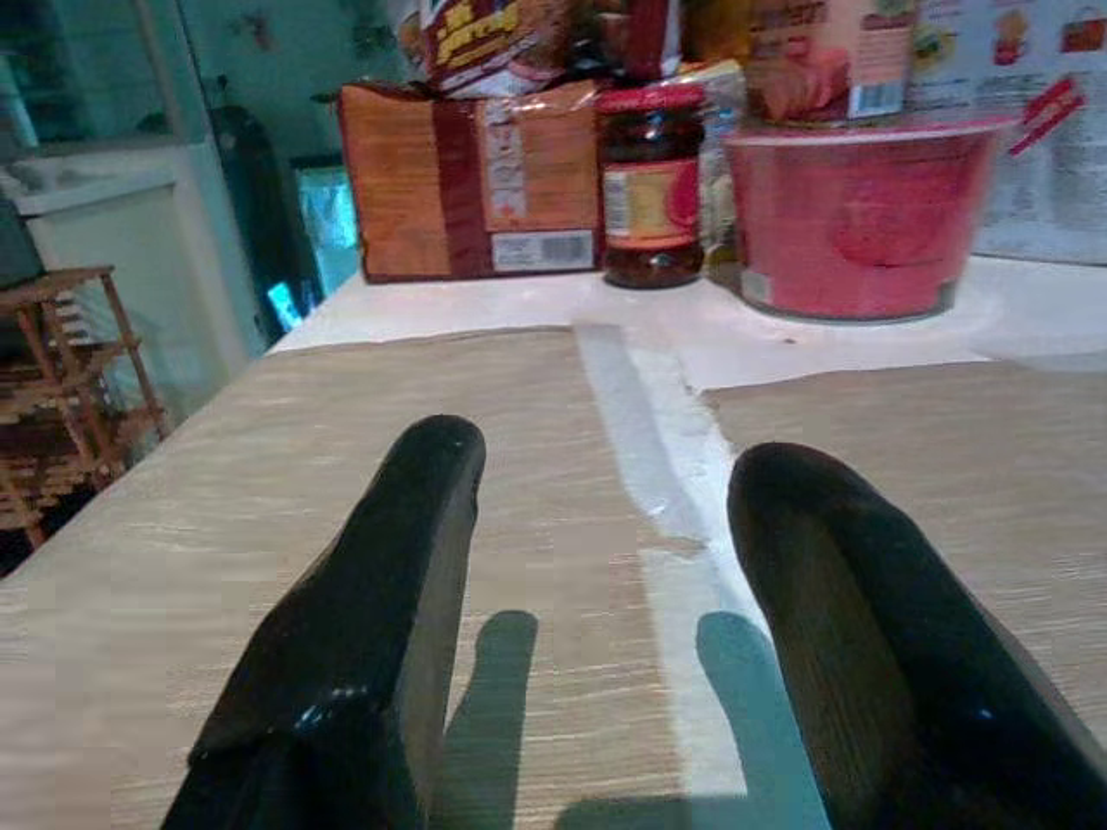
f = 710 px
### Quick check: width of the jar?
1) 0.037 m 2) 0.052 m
2)

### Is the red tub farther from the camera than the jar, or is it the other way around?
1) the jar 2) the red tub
1)

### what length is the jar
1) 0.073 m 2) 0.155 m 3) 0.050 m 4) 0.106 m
4)

